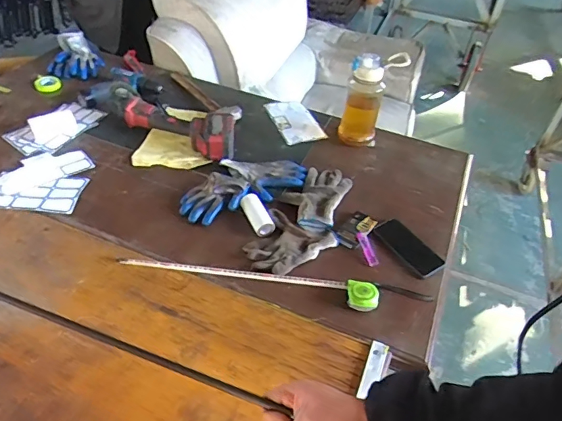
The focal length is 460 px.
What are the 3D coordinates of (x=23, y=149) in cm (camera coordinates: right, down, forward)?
(-64.9, -15.4, 117.2)

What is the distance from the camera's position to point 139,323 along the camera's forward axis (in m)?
0.826

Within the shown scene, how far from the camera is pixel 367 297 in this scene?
0.861 meters

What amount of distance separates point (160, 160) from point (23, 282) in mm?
424

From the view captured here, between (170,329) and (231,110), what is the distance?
0.642 metres

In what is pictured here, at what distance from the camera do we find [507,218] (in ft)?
7.189

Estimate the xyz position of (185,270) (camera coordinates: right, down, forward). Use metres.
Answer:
(-0.187, 0.117, 0.910)

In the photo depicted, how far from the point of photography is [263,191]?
3.471ft

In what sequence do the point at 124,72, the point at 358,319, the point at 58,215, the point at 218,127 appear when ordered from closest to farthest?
the point at 358,319 < the point at 58,215 < the point at 218,127 < the point at 124,72

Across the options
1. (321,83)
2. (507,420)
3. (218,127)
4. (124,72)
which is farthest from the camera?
(321,83)

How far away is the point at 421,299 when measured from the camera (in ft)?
2.961

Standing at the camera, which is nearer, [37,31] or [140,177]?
[140,177]

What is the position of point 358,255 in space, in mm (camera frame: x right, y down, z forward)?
(162, 93, 968)

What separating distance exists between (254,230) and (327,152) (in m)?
0.342

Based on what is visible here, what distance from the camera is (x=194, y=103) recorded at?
52.39 inches

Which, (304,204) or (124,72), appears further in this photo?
(124,72)

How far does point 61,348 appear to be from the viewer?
30.82 inches

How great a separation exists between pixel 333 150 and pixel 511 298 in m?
1.127

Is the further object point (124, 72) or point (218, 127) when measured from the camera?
point (124, 72)

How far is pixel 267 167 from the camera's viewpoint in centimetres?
112.3

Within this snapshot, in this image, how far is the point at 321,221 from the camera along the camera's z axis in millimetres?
993

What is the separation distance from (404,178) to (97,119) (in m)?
0.842

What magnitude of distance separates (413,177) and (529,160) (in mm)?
1370
